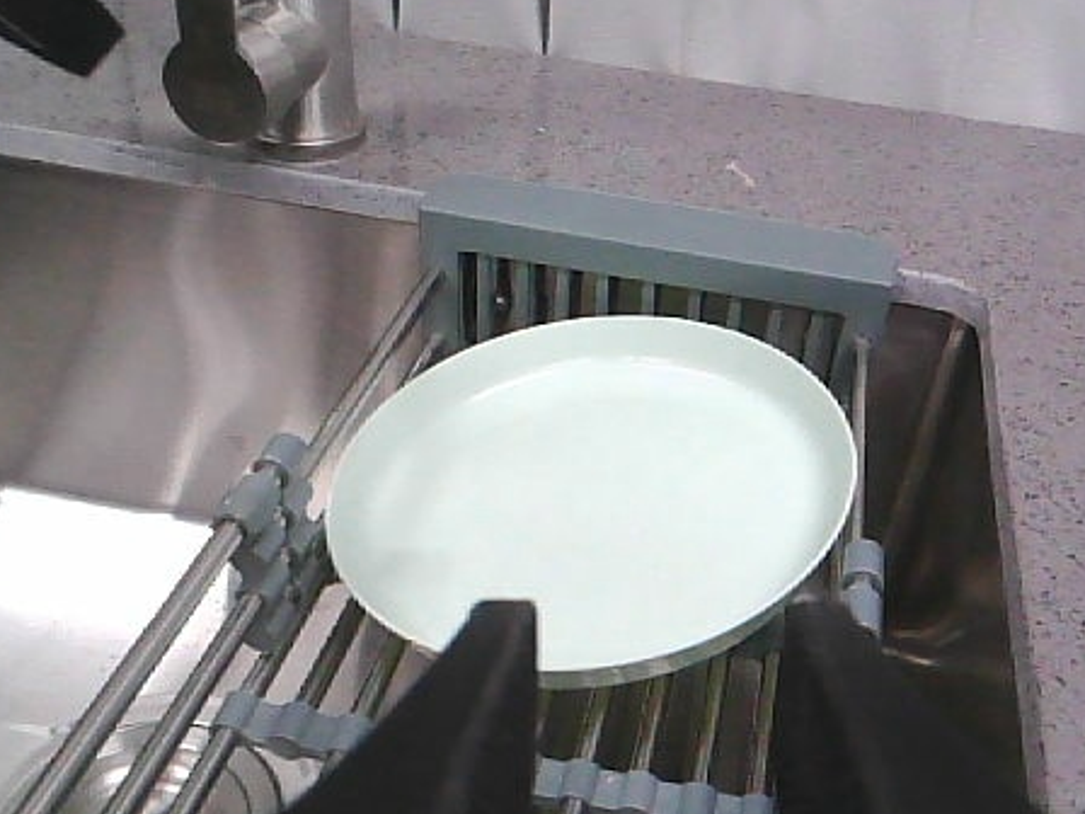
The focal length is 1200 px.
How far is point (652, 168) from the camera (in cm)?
54.3
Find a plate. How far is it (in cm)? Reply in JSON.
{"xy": [645, 476], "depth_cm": 44.1}
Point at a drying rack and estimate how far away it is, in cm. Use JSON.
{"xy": [659, 764], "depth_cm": 37.6}
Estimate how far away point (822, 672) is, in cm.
10.0
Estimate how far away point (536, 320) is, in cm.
51.2
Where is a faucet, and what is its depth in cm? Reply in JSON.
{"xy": [262, 73], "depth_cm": 45.4}
